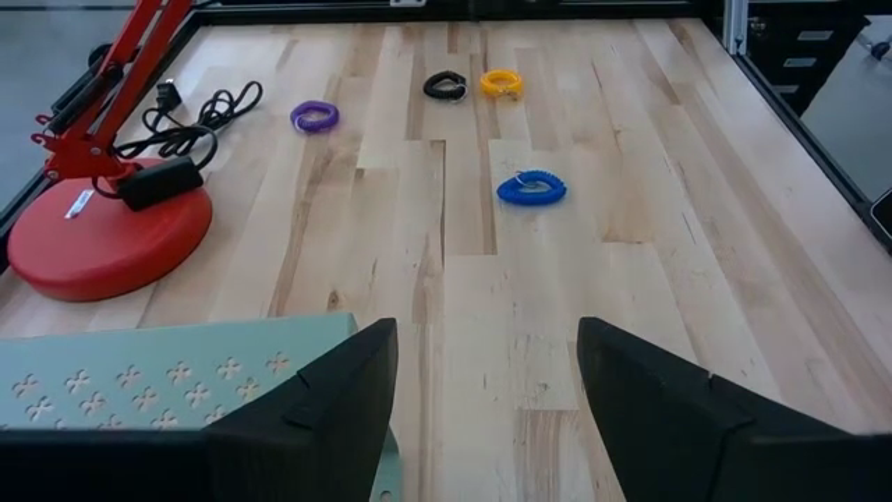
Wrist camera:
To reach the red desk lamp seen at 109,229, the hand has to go left.
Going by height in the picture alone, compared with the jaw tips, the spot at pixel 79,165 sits higher.
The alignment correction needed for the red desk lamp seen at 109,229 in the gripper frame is 29 cm left and 5 cm down.
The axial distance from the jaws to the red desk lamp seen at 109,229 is 25 cm.
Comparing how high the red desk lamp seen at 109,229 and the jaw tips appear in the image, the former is higher.
